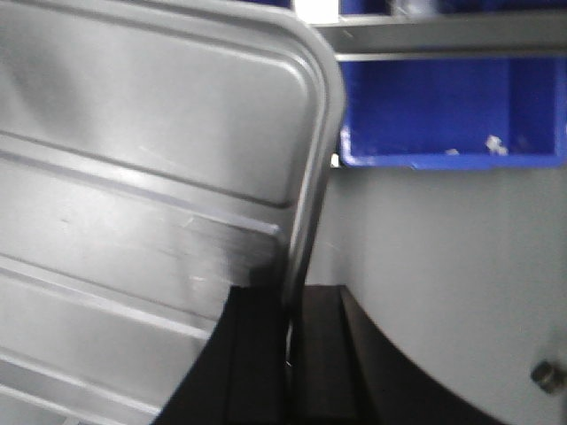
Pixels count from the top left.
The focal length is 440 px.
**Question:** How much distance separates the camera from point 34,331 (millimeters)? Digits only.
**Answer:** 167

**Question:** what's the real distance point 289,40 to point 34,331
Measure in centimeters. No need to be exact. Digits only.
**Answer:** 14

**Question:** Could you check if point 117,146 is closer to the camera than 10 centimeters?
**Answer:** No.

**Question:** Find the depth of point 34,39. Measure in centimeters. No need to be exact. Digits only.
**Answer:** 13

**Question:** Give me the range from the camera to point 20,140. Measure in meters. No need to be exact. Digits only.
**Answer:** 0.15

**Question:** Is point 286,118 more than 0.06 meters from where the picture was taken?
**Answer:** Yes.

